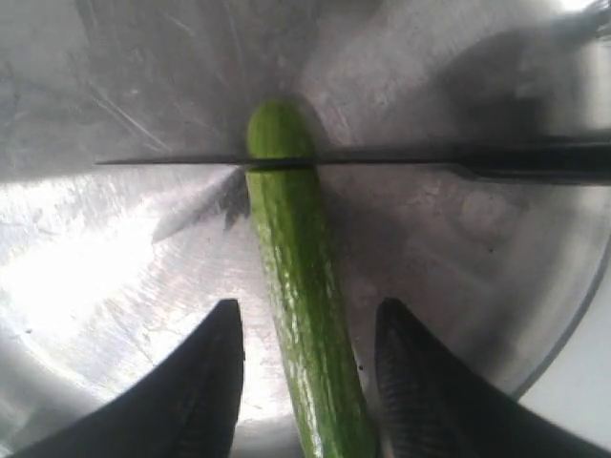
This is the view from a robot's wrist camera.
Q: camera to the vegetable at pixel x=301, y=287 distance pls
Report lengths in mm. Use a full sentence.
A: Seen from the camera, the vegetable at pixel x=301, y=287 lies at a depth of 137 millimetres.
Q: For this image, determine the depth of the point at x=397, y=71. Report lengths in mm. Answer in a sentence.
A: The distance from the camera to the point at x=397, y=71 comes out to 159 millimetres.
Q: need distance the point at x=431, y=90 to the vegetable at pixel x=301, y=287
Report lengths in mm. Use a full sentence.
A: Going straight from the point at x=431, y=90 to the vegetable at pixel x=301, y=287 covers 81 millimetres.
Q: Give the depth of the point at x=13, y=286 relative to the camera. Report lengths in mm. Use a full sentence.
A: The estimated depth of the point at x=13, y=286 from the camera is 156 millimetres.
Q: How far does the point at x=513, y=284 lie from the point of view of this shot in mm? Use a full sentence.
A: From the lens, the point at x=513, y=284 is about 170 millimetres away.
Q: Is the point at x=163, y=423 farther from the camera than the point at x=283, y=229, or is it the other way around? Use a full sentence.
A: Depth comparison of the point at x=163, y=423 and the point at x=283, y=229: the farther is the point at x=283, y=229.
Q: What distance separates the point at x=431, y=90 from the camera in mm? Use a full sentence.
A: The point at x=431, y=90 lies at roughly 161 millimetres from the camera.
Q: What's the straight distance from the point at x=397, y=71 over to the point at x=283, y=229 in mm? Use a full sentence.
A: The actual distance between the point at x=397, y=71 and the point at x=283, y=229 is close to 68 millimetres.
